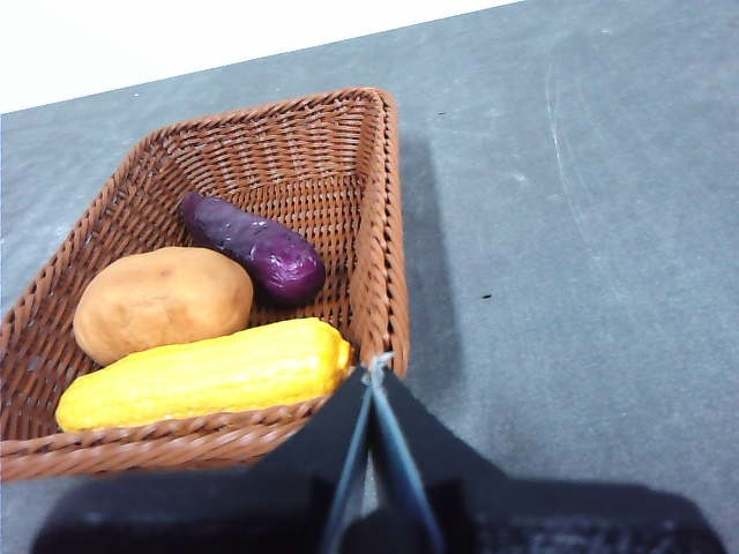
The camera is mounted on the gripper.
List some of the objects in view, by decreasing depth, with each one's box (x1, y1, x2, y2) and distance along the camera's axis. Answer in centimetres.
brown wicker basket: [0, 88, 409, 480]; 40.0 cm
purple eggplant: [179, 192, 326, 306]; 26.9 cm
brown potato: [73, 247, 253, 365]; 23.5 cm
yellow corn cob: [55, 319, 350, 432]; 21.3 cm

